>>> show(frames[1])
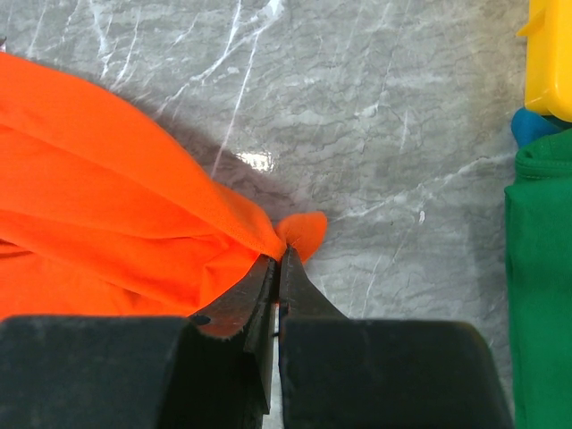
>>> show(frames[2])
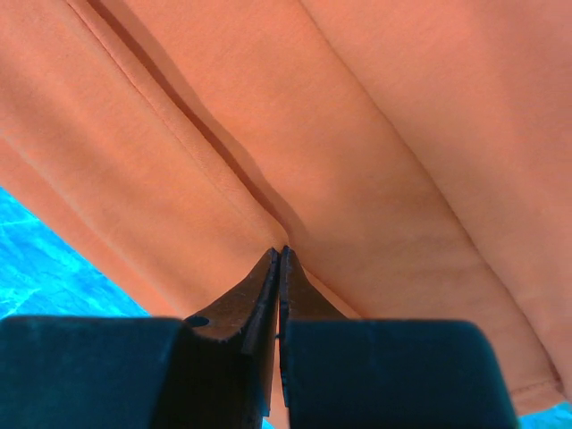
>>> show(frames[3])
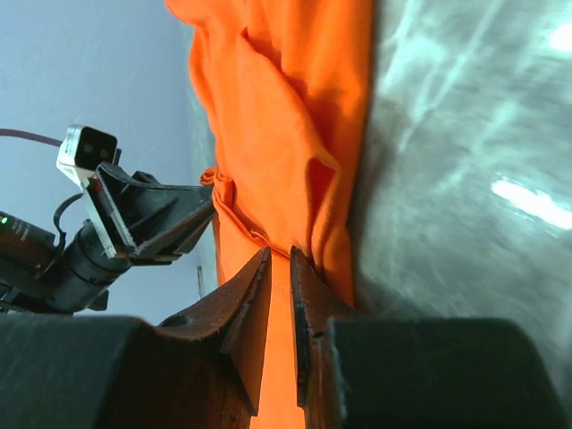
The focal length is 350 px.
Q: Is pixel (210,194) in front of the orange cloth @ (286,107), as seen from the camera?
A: Nope.
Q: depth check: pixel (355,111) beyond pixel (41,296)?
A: Nope.
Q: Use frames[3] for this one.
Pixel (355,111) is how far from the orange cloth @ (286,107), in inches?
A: Approx. 1.0 inches.
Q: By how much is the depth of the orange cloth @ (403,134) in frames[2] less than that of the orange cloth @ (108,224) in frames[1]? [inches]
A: 5.5 inches.
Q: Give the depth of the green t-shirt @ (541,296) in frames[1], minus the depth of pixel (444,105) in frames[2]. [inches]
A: 3.3 inches.
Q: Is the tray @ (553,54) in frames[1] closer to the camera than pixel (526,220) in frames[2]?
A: Nope.
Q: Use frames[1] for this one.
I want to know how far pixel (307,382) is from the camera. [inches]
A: Approx. 1.2 inches.
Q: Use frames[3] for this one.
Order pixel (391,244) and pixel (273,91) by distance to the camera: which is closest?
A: Pixel (391,244).
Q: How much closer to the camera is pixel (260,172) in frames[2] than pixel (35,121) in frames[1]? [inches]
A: 5.2 inches.
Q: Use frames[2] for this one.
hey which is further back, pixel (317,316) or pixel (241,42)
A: Pixel (241,42).
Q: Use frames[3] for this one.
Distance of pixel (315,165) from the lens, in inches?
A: Approx. 4.2 inches.
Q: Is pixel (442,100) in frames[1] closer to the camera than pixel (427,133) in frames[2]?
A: Nope.
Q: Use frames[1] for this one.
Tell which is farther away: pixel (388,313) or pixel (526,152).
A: Pixel (388,313).
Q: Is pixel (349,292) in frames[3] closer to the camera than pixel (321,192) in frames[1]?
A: Yep.
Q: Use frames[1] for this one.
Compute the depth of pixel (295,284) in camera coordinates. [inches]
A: Approx. 4.0 inches.
